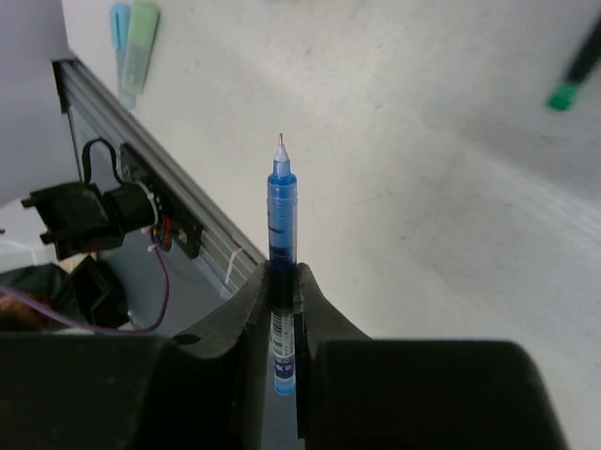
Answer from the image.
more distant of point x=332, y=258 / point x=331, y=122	point x=332, y=258
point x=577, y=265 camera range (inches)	7.3
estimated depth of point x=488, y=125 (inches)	7.6
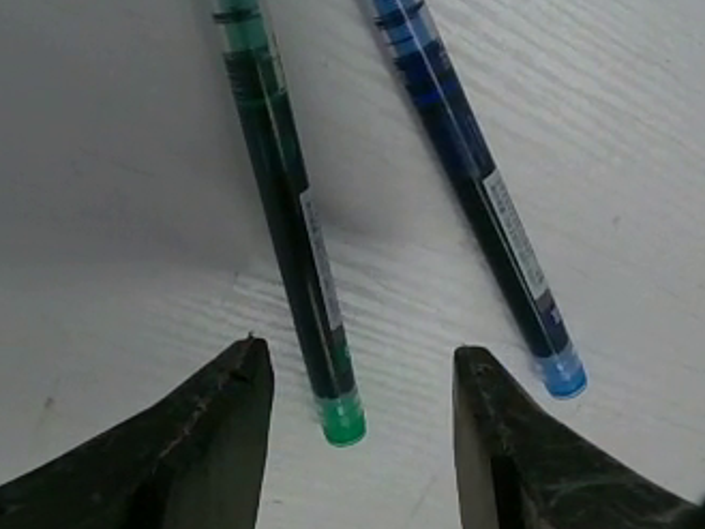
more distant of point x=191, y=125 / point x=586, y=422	point x=586, y=422
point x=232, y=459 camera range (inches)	4.6
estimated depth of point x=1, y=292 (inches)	6.6
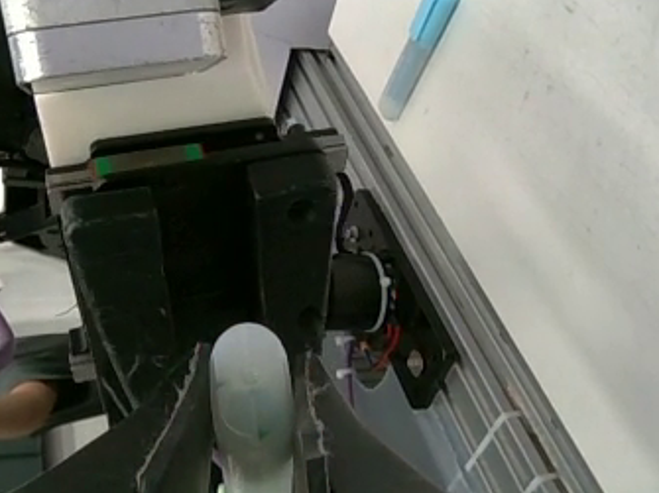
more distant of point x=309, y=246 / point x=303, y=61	point x=303, y=61
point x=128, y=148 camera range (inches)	7.9
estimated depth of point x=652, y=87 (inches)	15.3
